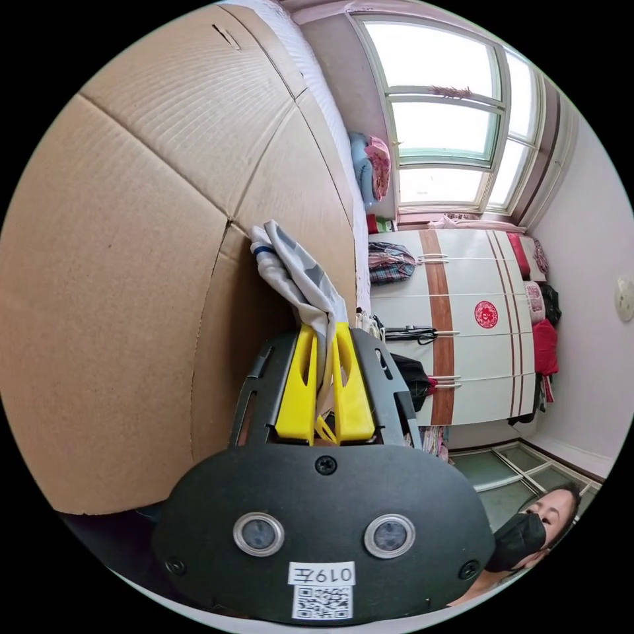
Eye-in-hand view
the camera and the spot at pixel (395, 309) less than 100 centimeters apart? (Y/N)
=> N
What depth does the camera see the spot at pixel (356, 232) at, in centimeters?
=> approx. 134 centimeters
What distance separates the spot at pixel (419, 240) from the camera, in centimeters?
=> approx. 263 centimeters
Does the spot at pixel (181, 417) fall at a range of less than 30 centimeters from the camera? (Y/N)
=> Y
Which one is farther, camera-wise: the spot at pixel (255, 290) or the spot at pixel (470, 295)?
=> the spot at pixel (470, 295)
